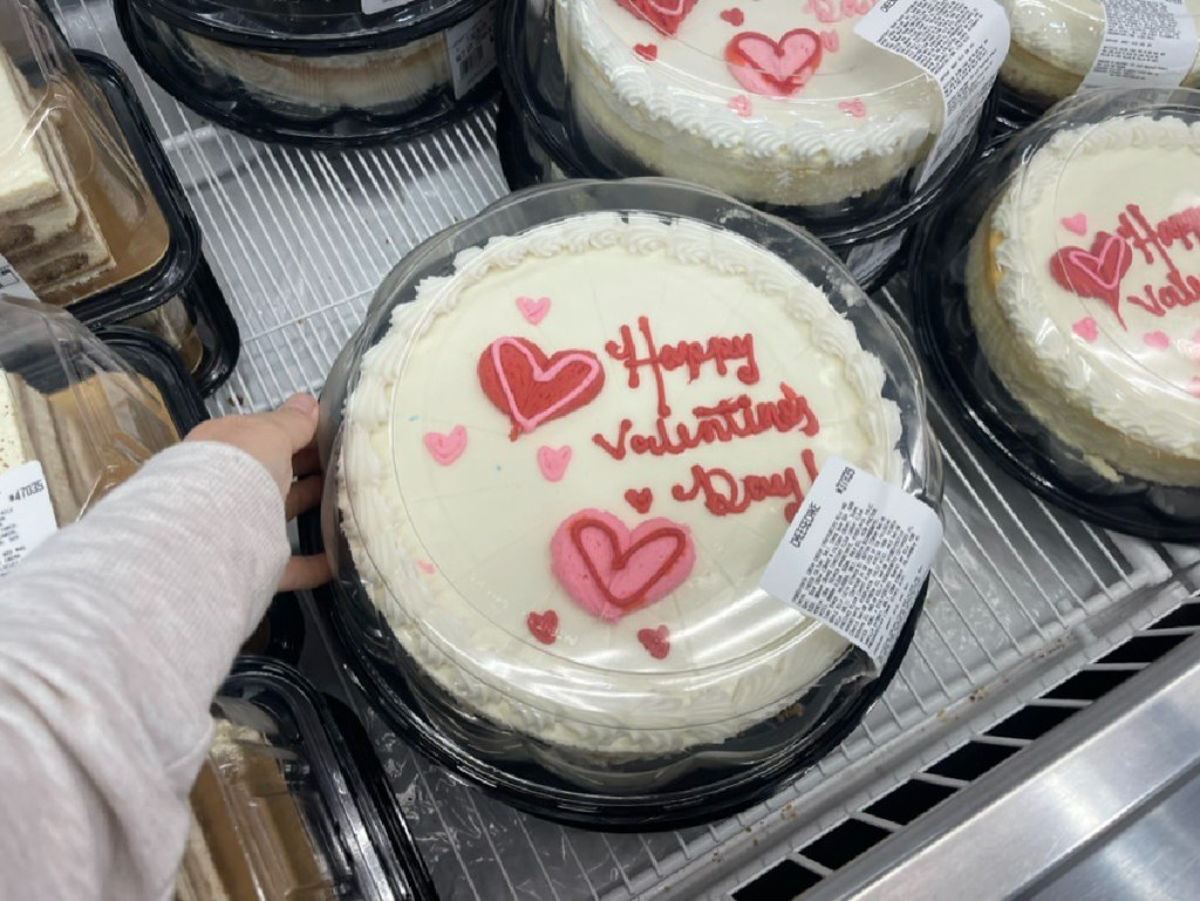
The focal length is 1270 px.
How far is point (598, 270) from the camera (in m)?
0.653
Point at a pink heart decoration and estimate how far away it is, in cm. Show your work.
Location: (619, 561)
Endpoints: (551, 560), (695, 561)
Size in the image = sqrt((695 - 551)**2 + (561 - 560)**2) = 144 px
Physical size ~ 6.5 cm
Depth = focal length * physical size / size in the image = 1270 * 6.5 / 144 = 57.3 cm
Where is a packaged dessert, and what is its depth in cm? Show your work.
Location: (609, 496)
Endpoints: (571, 817), (648, 179)
Size in the image = sqrt((648 - 571)**2 + (817 - 179)**2) = 643 px
Physical size ~ 30.4 cm
Depth = focal length * physical size / size in the image = 1270 * 30.4 / 643 = 60.0 cm
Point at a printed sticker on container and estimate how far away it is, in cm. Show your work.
Location: (857, 558)
Endpoints: (852, 642), (859, 469)
Size in the image = sqrt((859 - 852)**2 + (642 - 469)**2) = 173 px
Physical size ~ 7.7 cm
Depth = focal length * physical size / size in the image = 1270 * 7.7 / 173 = 56.5 cm
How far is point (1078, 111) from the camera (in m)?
0.751
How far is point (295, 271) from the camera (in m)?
0.811
